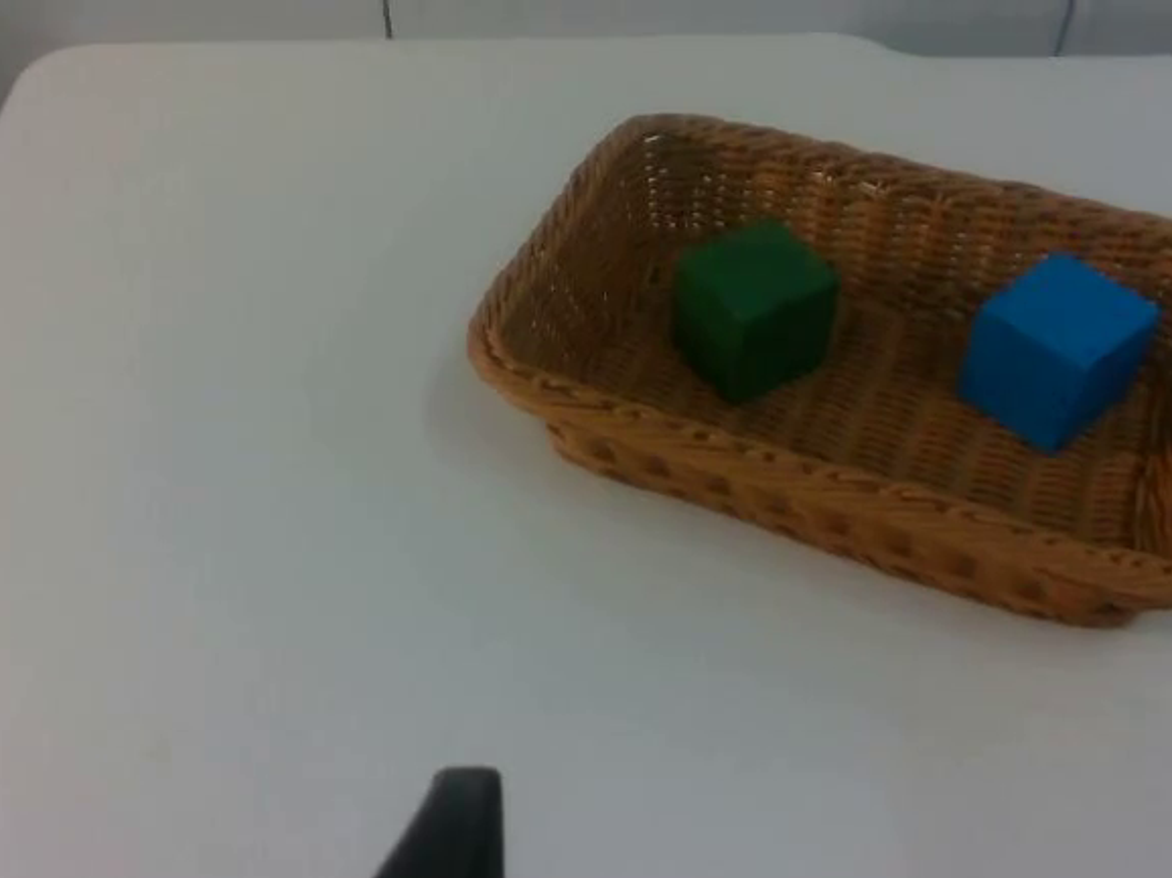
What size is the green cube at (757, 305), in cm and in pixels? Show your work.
Physical span ≈ 7.3 cm
Endpoints: (676, 345), (831, 271)
Span in pixels = sqrt((831 - 676)^2 + (345 - 271)^2) = 172 px
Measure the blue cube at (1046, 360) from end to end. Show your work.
Physical span ≈ 6.9 cm
Endpoints: (1008, 428), (1098, 272)
Span in pixels = sqrt((1098 - 1008)^2 + (428 - 272)^2) = 180 px
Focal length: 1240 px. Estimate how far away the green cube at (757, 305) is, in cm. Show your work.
Depth = focal length * physical span / span in pixels = 1240 * 7.3 / 172 = 52.6 cm
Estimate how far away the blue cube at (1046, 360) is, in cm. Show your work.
Depth = focal length * physical span / span in pixels = 1240 * 6.9 / 180 = 47.5 cm
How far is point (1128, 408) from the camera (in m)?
0.523
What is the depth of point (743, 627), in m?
0.470
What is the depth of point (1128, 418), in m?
0.520
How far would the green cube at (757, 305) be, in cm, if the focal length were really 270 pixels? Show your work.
Depth = focal length * physical span / span in pixels = 270 * 7.3 / 172 = 11.5 cm
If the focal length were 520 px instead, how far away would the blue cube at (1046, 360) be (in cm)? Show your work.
Depth = focal length * physical span / span in pixels = 520 * 6.9 / 180 = 19.9 cm
